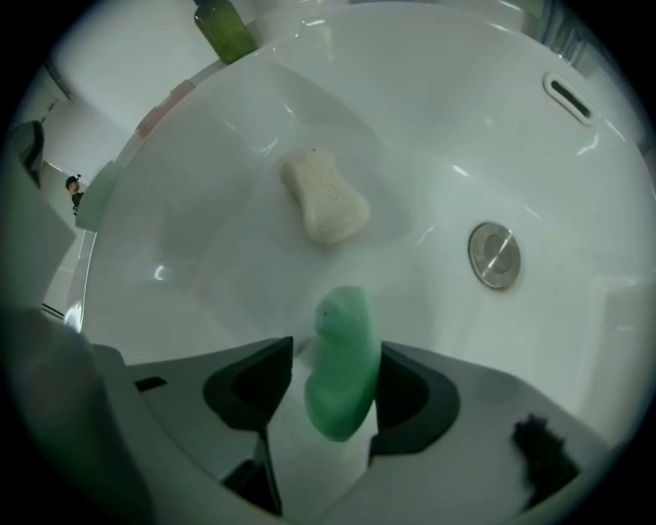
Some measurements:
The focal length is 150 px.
The image puts the surface at (403, 187) at a depth of 0.125m.
From the lens, the surface at (222, 372) is about 0.048m away.
The camera's distance to the surface at (361, 205) comes out to 0.110m.
From the lens, the surface at (238, 144) is about 0.126m away.
The Euclidean distance from the surface at (426, 261) to the surface at (361, 205) measures 0.071m.
The surface at (238, 144) and the surface at (222, 372) are 0.197m apart.
From the look of it, the surface at (212, 216) is 0.135m from the camera.
